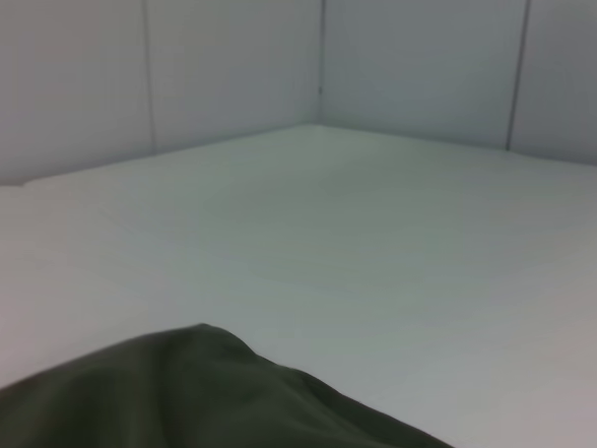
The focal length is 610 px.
which nearer the point at (26, 421) or the point at (82, 122): point at (26, 421)
shallower of the point at (149, 289) and the shirt at pixel (203, 406): shirt at pixel (203, 406)
straight-line distance the point at (26, 421) to the shirt at pixel (203, 406) (centimetres): 9
the point at (464, 179) distance from lens (centimetres): 80
the point at (561, 246) distance from viewpoint (centimetres): 57
